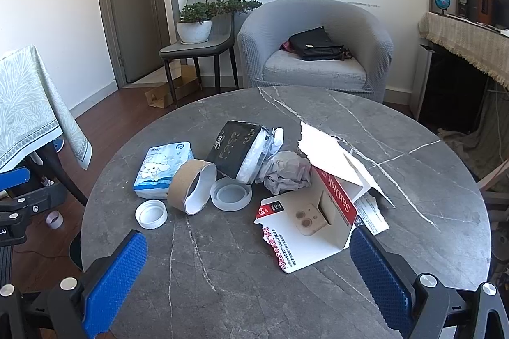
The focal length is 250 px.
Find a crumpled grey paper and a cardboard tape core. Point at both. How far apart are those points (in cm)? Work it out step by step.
Crumpled grey paper: pixel (285, 173), depth: about 22.0 cm
Cardboard tape core: pixel (190, 185), depth: about 21.2 cm
Difference across the image: about 8.3 cm
Depth difference = 22.0 - 21.2 = 0.8 cm
Total distance = sqrt(difference across the image^2 + depth difference^2) = sqrt(8.3^2 + 0.8^2) = 8.3 cm
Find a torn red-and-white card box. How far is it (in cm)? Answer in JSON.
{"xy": [313, 220], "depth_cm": 21.0}
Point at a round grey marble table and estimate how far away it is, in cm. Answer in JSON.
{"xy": [289, 310], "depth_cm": 15.1}
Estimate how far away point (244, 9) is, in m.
1.341
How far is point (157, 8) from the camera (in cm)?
236.8
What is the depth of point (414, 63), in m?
1.356
